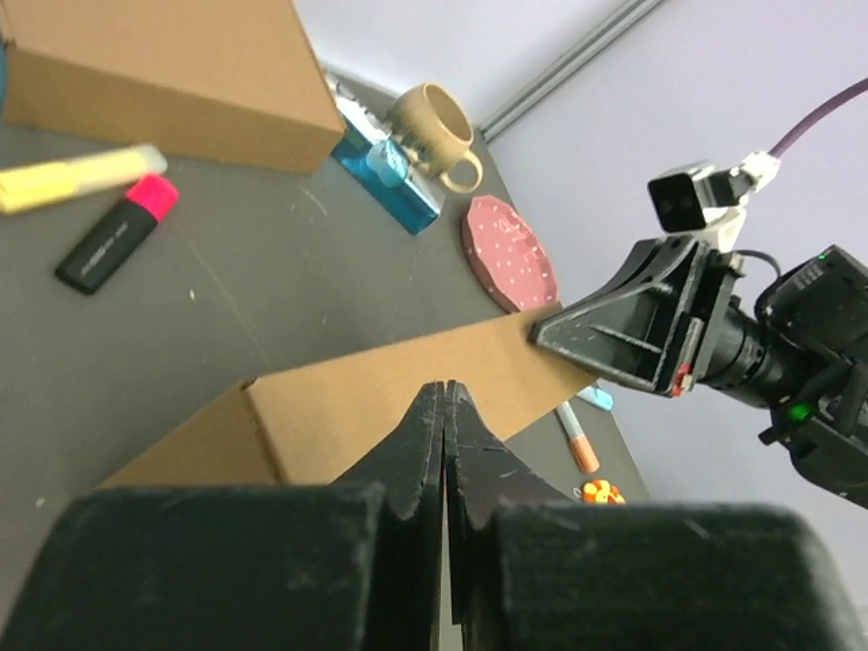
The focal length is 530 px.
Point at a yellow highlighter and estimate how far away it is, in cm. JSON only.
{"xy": [31, 186], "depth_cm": 31.1}
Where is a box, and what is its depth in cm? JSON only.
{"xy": [214, 80], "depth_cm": 39.5}
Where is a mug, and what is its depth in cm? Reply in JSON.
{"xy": [431, 128], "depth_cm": 58.8}
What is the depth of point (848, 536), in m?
0.667
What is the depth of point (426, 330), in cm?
55.5
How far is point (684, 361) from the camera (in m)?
0.314
